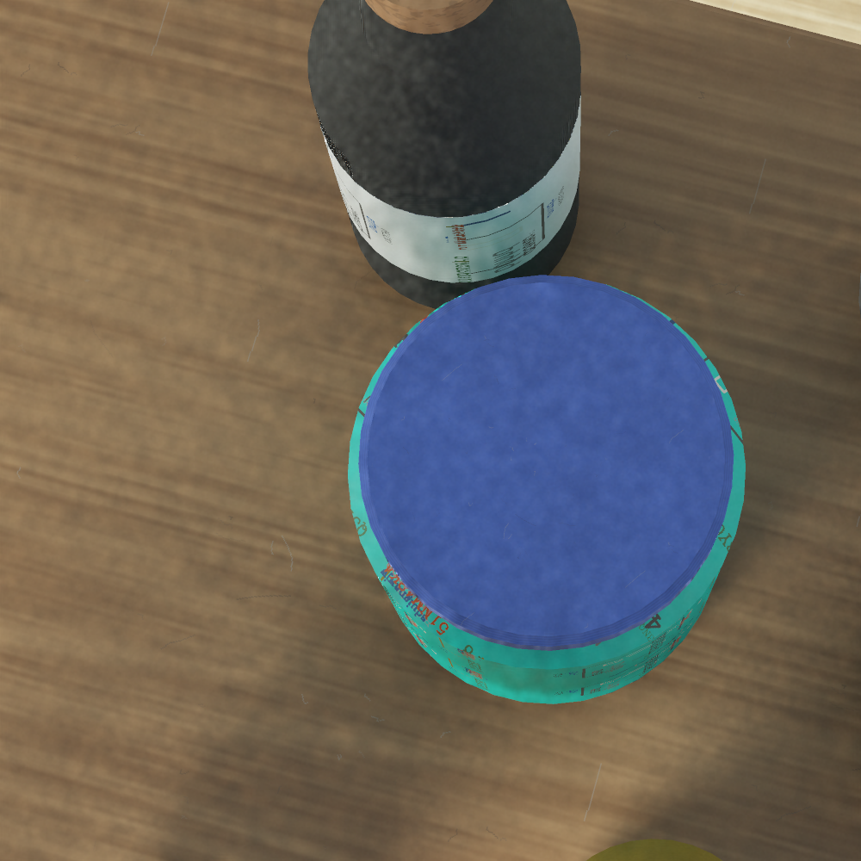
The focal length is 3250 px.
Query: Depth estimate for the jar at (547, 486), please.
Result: 0.694 m
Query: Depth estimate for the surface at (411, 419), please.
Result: 0.697 m
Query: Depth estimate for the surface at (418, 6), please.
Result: 0.617 m
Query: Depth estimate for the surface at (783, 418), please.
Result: 0.835 m
